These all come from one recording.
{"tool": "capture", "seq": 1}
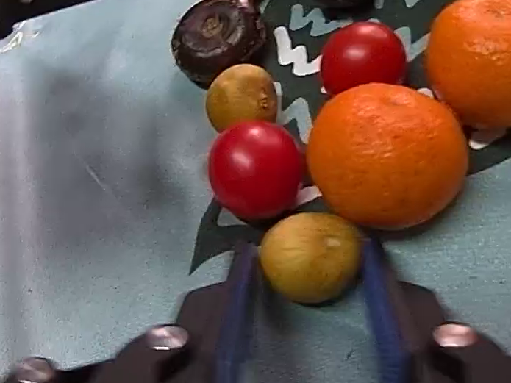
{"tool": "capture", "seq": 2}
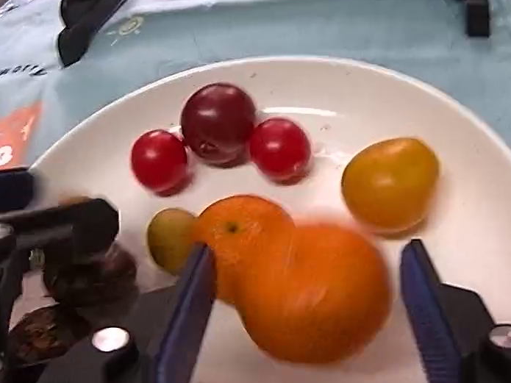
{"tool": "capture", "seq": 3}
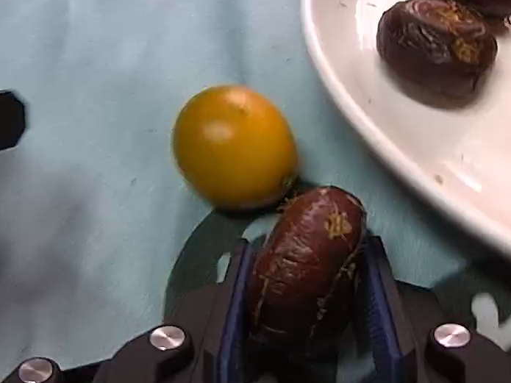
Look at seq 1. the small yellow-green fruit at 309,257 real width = 2.7 cm
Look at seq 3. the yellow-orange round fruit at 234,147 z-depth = 12.9 cm
